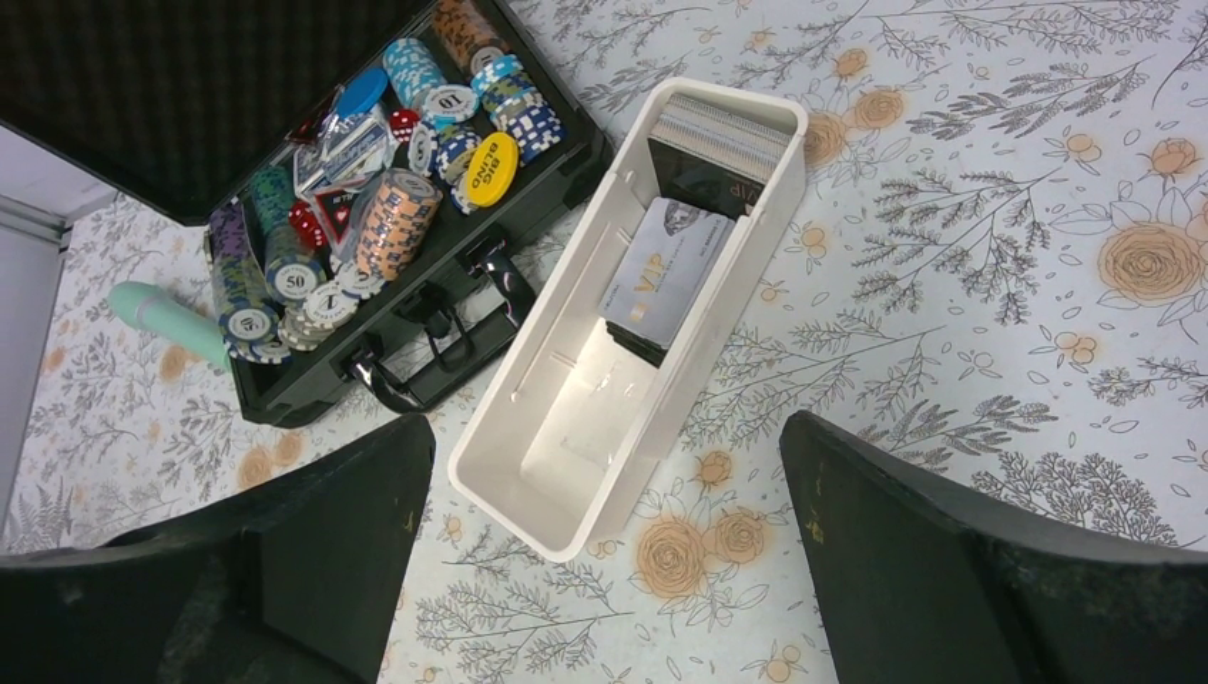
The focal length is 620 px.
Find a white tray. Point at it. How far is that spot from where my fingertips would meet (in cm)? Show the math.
Where the fingertips would meet: at (606, 425), depth ≈ 14.9 cm
White tray: at (580, 413), depth ≈ 39.2 cm
Ahead = object depth - fingertip depth = 39.2 - 14.9 = 24.3 cm
Right of the fingertips ≈ -1.8 cm
Down from the fingertips ≈ 2.3 cm
Total distance = √(ahead² + right² + down²) = √(24.3² + (-1.8)² + 2.3²) = 24.5 cm
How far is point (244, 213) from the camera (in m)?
0.505
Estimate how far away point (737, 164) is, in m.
0.336
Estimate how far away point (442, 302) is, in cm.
42.7
